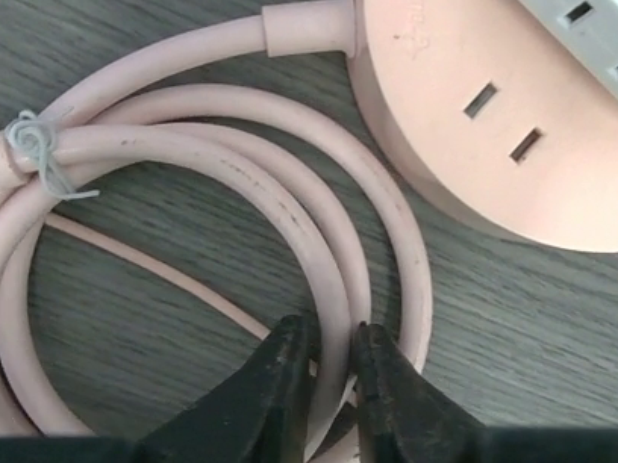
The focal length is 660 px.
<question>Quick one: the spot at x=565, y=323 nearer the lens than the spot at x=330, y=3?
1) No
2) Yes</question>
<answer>1</answer>
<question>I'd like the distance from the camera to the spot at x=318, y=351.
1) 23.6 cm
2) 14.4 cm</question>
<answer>2</answer>
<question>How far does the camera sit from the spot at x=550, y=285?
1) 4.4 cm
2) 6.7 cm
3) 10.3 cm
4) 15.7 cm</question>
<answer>4</answer>
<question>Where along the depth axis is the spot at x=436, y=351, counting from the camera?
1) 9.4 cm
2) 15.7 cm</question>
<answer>2</answer>
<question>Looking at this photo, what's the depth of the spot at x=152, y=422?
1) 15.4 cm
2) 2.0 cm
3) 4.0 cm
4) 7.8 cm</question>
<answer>1</answer>
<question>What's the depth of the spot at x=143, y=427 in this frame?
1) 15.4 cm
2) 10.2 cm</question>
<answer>1</answer>
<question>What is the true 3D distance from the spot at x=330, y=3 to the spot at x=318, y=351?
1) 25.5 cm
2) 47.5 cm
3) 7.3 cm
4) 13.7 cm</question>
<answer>3</answer>
